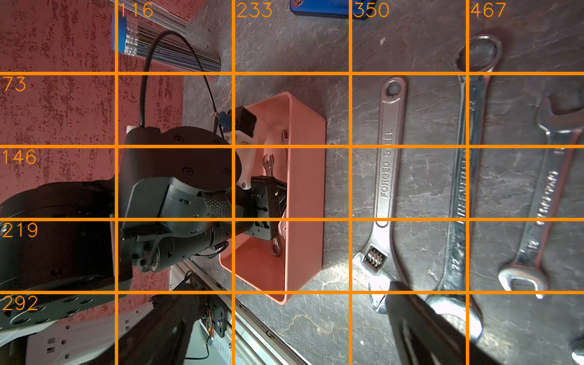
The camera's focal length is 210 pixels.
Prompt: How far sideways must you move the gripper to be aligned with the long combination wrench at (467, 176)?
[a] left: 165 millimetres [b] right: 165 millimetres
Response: b

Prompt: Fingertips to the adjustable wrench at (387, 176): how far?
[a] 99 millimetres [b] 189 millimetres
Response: b

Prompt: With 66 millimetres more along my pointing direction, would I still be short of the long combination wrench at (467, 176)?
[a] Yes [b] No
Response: a

